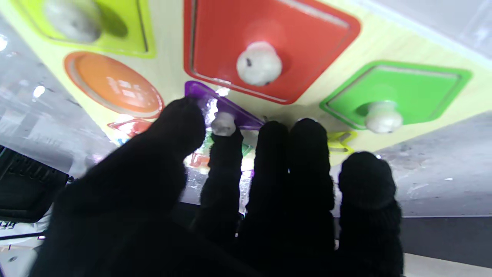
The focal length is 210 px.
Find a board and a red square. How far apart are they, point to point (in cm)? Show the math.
Board: at (169, 46), depth ≈ 7.7 cm
Red square: at (269, 50), depth ≈ 6.8 cm
Offset across the image ≈ 3.6 cm
Depth offset = 7.7 - 6.8 = 0.9 cm
Distance = sqrt(offset across the image^2 + depth offset^2) = sqrt(3.6^2 + 0.9^2) = 3.7 cm
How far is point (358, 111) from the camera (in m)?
0.096
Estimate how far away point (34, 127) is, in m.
0.204
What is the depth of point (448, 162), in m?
0.148
